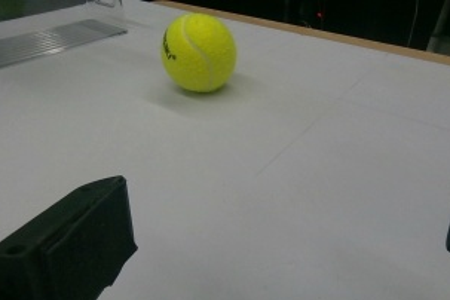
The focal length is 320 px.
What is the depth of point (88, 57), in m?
0.367
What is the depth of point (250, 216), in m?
0.184
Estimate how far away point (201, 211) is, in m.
0.186
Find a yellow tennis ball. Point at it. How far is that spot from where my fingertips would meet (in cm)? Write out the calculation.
Where the fingertips would meet: pixel (287, 196), depth ≈ 11.2 cm
Yellow tennis ball: pixel (198, 51), depth ≈ 25.7 cm
Forward = object depth − fingertip depth = 25.7 − 11.2 = 14.5 cm
Right of the fingertips ≈ -6.0 cm
Down from the fingertips ≈ -10.8 cm
Straight-line distance = √(forward² + right² + down²) = √(14.5² + (-6.0)² + (-10.8)²) = 19.0 cm
